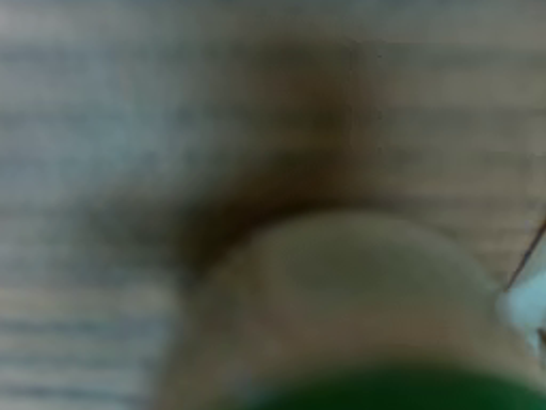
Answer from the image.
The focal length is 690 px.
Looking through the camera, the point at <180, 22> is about 4.8 inches away.
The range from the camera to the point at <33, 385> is 5.4 inches.
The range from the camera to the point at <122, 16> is 4.8 inches.
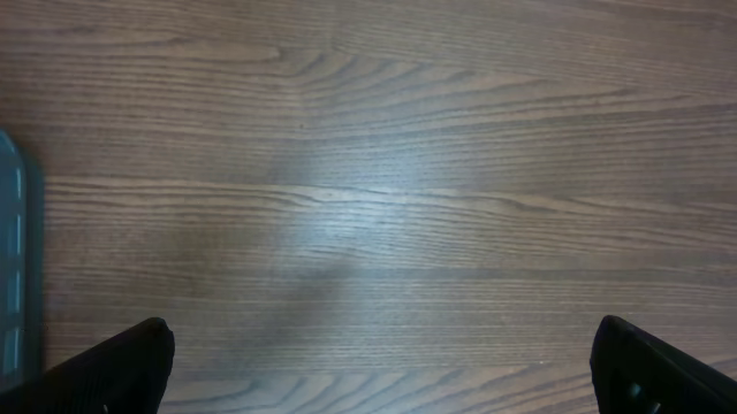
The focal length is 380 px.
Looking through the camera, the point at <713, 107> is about 16.4 inches away.
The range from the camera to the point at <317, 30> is 13.3 inches.
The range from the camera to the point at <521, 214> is 14.3 inches.
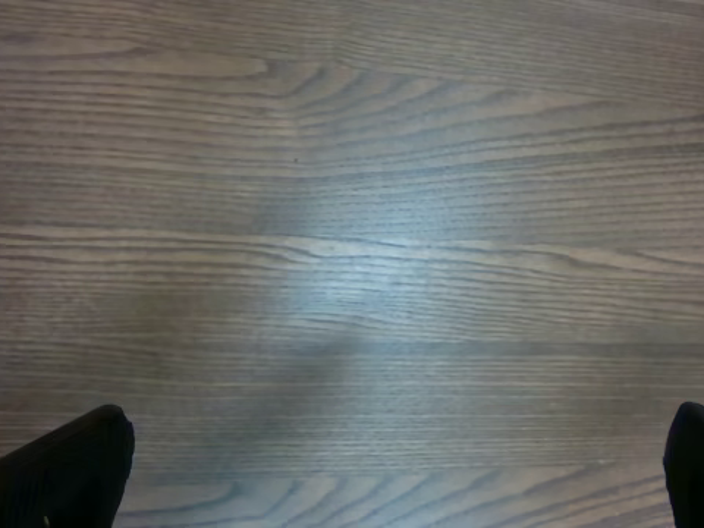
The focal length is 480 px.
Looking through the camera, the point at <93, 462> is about 3.3 inches away.
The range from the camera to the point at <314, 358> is 12.8 inches.
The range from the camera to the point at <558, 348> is 13.7 inches.
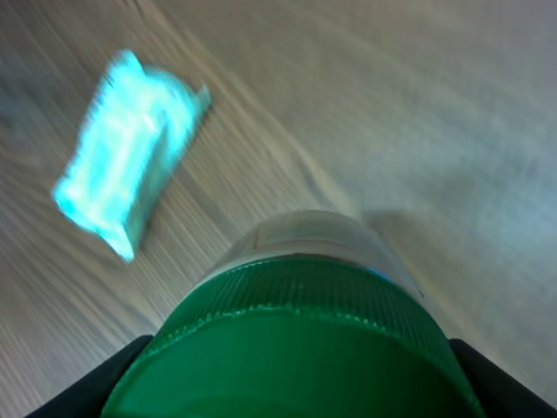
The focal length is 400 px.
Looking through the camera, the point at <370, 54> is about 9.8 inches away.
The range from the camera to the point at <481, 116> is 8.8 inches.
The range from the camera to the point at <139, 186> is 11.0 inches.
